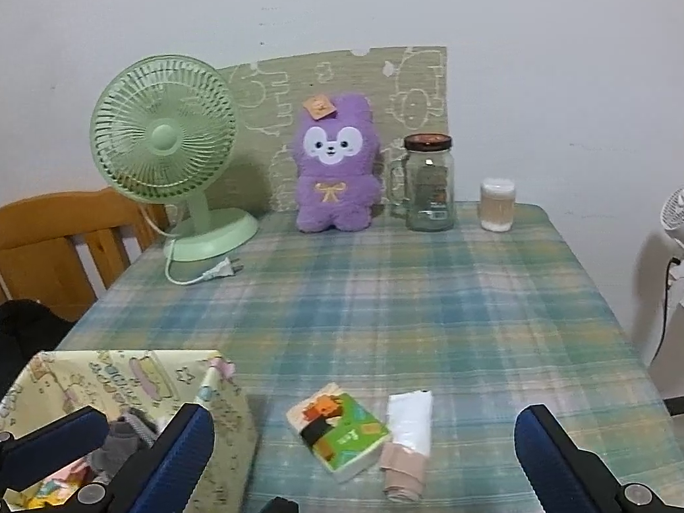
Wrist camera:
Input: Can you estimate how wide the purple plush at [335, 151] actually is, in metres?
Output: 0.121 m.
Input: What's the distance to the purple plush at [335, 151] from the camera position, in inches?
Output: 23.0 in.
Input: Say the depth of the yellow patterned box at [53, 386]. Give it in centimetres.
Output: 27.7 cm.
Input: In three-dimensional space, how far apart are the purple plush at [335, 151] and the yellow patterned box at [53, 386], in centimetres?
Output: 48.7 cm.
